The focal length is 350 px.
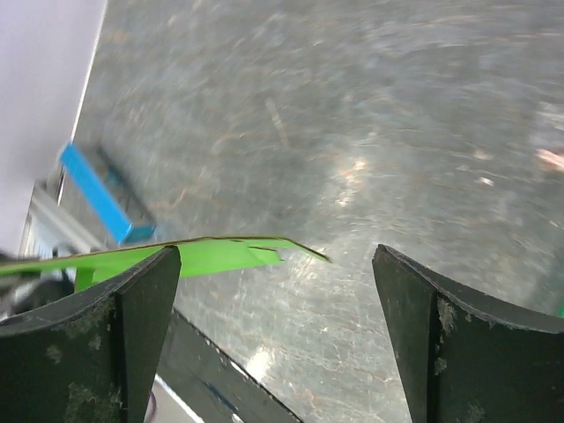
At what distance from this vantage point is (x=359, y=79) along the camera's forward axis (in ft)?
1.202

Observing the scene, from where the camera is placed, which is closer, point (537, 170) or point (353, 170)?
point (537, 170)

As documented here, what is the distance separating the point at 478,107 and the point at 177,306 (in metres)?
0.458

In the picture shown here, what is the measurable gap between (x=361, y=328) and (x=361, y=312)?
1.8cm

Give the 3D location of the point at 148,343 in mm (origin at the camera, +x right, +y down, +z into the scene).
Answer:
(-44, 44, 115)

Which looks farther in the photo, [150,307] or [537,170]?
[537,170]

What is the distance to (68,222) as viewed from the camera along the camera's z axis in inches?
24.81

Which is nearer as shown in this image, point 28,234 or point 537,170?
point 537,170

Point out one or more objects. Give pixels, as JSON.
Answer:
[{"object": "green card", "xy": [194, 257]}]

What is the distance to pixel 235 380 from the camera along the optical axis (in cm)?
47.0

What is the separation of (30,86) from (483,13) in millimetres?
667

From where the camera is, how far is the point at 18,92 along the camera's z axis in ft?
1.869

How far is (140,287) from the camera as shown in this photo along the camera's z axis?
0.356 feet

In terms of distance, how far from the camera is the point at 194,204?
1.596 ft

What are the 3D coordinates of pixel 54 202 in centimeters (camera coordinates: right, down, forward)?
(-43.0, -1.9, 64.9)

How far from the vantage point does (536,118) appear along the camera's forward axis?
0.975ft

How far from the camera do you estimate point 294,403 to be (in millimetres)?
431

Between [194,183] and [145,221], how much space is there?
0.102 meters
